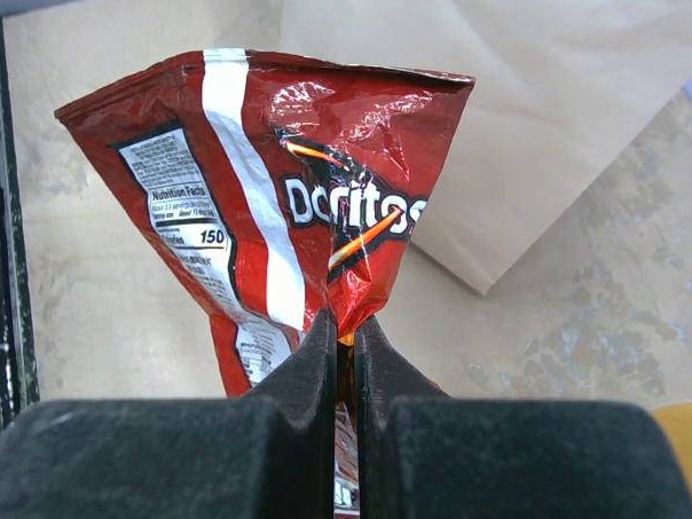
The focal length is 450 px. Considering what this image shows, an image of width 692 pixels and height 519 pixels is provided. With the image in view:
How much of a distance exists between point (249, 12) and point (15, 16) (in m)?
0.271

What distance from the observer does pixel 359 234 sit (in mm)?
124

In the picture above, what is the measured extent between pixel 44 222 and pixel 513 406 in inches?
20.23

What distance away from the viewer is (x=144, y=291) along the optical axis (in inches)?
16.45

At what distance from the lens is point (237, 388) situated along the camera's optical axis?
9.59 inches

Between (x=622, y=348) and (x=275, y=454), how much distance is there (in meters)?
0.443

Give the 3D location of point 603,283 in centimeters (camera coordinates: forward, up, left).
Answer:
(41.6, -2.3, -24.1)

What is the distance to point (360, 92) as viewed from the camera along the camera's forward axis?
0.429 feet

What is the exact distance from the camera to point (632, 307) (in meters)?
0.409

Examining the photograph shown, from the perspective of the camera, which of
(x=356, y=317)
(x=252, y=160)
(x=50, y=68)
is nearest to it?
(x=356, y=317)

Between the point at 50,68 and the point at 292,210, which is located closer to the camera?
the point at 292,210

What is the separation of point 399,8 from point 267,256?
0.164 metres

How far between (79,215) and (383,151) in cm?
41.8

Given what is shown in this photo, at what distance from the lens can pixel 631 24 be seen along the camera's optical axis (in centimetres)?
18.5

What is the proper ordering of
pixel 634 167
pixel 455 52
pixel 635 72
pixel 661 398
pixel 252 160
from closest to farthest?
1. pixel 252 160
2. pixel 635 72
3. pixel 455 52
4. pixel 661 398
5. pixel 634 167

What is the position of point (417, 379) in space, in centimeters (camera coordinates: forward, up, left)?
(8.7, -2.3, -1.4)

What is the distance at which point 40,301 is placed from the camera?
416mm

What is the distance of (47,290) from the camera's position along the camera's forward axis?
41.9cm

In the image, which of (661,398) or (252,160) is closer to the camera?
(252,160)

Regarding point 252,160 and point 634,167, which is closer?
point 252,160

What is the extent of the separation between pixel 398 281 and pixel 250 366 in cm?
21.7

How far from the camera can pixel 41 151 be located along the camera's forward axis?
0.468 meters

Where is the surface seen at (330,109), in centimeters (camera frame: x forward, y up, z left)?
(13.1, 4.3, 0.4)
